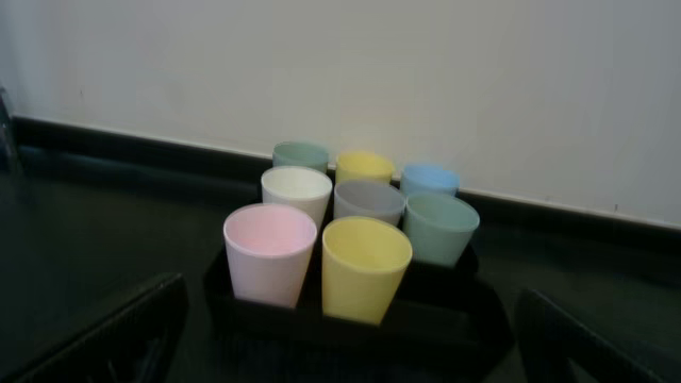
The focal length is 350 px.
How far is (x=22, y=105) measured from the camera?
0.57 meters

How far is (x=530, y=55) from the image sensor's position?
43.0cm

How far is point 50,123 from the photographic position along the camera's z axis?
0.56 meters

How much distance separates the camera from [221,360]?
10.76 inches

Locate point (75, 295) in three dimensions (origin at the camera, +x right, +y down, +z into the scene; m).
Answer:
(-0.236, 0.094, 0.312)

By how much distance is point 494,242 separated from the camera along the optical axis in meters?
0.50

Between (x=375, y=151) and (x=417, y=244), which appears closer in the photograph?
(x=417, y=244)

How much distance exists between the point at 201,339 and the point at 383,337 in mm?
152

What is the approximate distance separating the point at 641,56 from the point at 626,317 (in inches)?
12.26

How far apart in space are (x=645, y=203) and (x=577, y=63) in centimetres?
24.2

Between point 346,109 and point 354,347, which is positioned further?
point 346,109

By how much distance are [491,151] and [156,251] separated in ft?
1.50

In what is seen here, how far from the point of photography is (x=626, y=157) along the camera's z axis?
0.47 meters

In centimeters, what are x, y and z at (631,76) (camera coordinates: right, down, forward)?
(37.3, -14.5, 42.7)

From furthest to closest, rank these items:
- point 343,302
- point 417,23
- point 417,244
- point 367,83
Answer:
point 367,83 → point 417,23 → point 417,244 → point 343,302

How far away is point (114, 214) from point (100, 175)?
12.7 centimetres

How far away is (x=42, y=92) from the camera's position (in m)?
0.55

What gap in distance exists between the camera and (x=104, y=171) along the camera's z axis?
53.6cm

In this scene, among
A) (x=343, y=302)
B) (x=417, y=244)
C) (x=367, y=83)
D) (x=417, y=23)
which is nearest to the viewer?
(x=343, y=302)

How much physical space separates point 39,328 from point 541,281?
20.49 inches

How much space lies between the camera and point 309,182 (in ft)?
1.34

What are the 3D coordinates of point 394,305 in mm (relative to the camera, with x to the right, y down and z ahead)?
(63, 117, 354)

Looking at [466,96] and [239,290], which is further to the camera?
[466,96]
